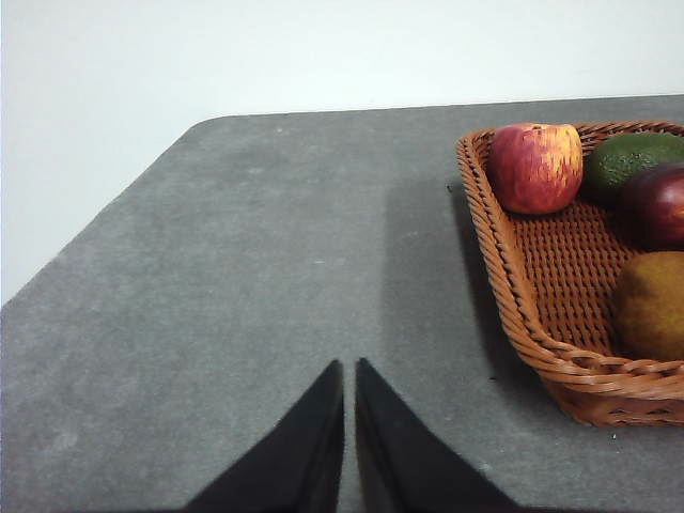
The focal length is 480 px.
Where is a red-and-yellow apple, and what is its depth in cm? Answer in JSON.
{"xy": [535, 157], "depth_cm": 35.3}
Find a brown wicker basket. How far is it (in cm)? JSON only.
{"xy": [554, 264], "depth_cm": 33.7}
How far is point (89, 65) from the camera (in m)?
0.702
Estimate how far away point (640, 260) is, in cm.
27.0
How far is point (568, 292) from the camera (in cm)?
31.1
